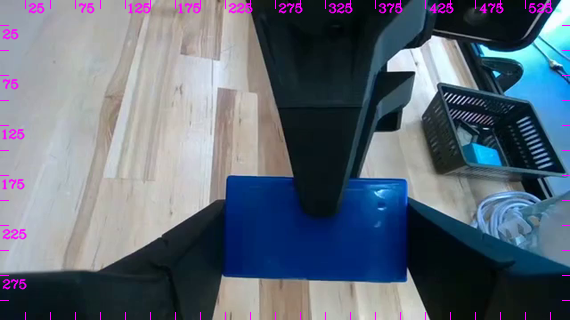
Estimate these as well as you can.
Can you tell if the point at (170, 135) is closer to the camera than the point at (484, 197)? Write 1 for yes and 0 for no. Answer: 1
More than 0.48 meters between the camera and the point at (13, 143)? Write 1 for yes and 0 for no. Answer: 0
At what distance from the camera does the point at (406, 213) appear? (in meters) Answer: 0.095 meters
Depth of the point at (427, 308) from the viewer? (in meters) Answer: 0.086 meters
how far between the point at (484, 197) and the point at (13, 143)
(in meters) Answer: 0.484 meters
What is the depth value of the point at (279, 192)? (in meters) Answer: 0.092 meters
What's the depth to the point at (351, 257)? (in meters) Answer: 0.089 meters
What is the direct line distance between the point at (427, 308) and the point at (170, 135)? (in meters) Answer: 0.252 meters
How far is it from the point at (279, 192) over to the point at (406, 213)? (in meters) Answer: 0.043 meters
